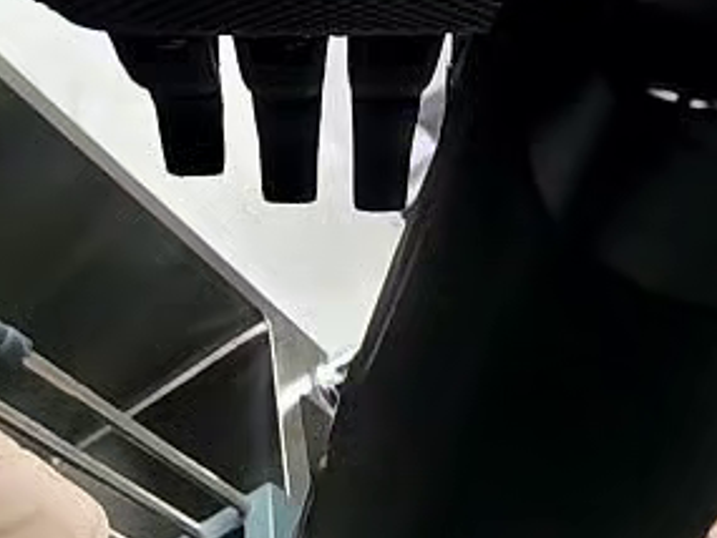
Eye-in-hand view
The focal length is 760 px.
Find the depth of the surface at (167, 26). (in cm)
Close to 9.7cm.

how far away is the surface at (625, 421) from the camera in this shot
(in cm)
Its depth is about 7.3cm.

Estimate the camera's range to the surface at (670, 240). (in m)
0.063m from the camera.

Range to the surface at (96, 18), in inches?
The depth is 3.6in.

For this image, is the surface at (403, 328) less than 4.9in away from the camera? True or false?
True

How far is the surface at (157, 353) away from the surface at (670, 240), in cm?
My estimate is 55.3cm.

